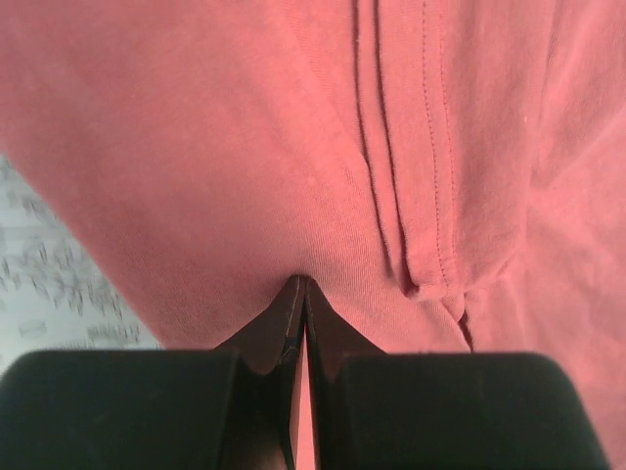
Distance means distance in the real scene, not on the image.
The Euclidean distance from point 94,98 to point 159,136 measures 20 millimetres.
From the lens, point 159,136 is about 115 millimetres away.
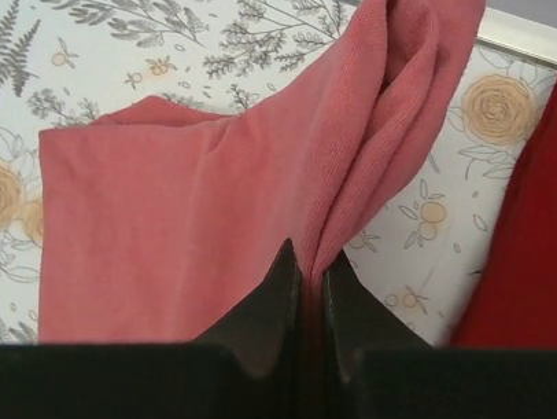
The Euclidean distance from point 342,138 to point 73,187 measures 212 millimetres.
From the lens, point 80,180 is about 295 millimetres away.
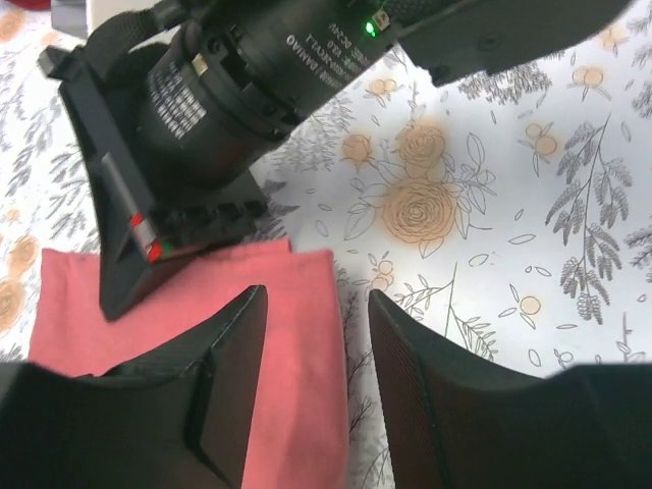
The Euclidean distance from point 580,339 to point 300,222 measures 161 millimetres.
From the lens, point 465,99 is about 239 millimetres away.
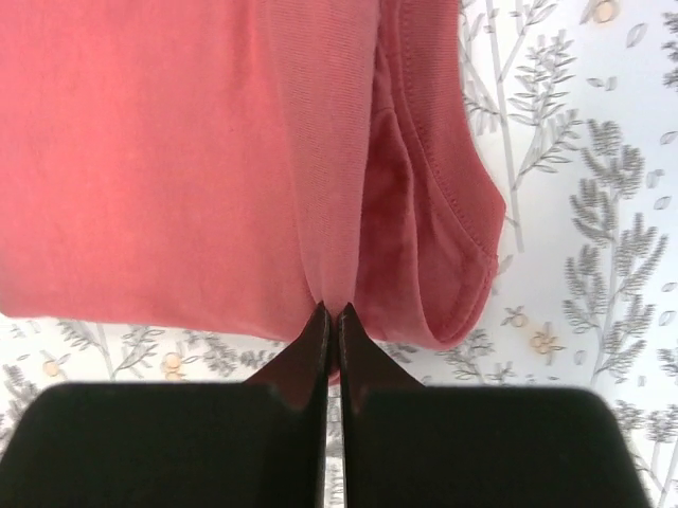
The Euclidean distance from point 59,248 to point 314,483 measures 175 millimetres.
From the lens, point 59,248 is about 185 millimetres away.
